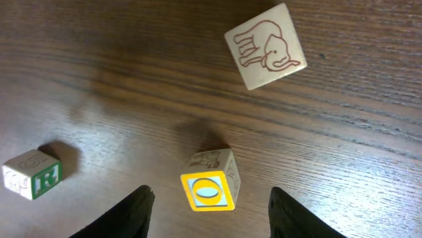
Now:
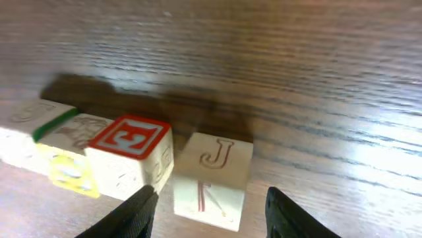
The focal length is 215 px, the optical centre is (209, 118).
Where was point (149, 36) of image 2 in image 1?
[38, 22]
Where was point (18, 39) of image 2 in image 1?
out of view
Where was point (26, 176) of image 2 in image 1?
out of view
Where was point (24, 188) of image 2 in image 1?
out of view
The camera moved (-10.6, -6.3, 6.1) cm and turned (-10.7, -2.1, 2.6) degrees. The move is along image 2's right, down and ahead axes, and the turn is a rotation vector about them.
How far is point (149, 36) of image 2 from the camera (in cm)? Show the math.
In image 1: (38, 22)
Lens distortion: small
Corrected for the turn = (38, 22) rotated by (10.7, 2.1, -2.6) degrees = (28, -18)
Shift in x = 28 − 149 = -121 px
Pixels from centre = 28 − 209 = -181 px
Depth = (focal length × move right − pixels from centre × move ahead) / shift = (215 × (-10.6) − (-181) × 6.1) / (-121) = (-2279 − (-1104.1)) / (-121) = -1174.9 / (-121) = 9.7 cm
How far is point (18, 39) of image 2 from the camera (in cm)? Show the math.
In image 1: out of view, so can't triangulate
Depth ≈ 11.7 cm
